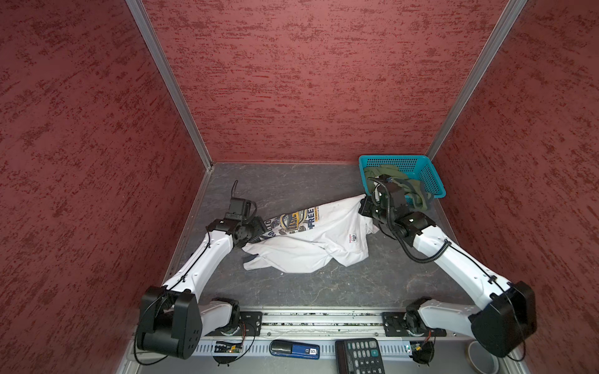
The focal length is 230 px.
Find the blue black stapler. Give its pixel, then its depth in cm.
(306, 350), 67.5 cm
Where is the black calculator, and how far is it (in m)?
(353, 351), 0.688 m
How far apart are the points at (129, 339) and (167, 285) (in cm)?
51.4
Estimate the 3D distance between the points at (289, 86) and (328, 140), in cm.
33.6
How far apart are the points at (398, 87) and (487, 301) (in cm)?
80.6
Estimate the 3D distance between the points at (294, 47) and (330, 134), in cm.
42.3
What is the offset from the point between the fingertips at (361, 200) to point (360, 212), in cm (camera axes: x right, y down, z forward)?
-2.8, 3.0, -10.0
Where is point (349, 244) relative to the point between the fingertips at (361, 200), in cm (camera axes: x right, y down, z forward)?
-4.2, 16.4, 1.4
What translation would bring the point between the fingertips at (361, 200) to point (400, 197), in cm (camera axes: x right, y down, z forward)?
4.8, -2.5, -22.7
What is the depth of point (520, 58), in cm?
72.6
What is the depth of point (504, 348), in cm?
41.5
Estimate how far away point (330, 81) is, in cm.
91.2
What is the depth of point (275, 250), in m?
0.880
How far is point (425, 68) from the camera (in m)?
0.882
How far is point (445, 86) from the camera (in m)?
0.944
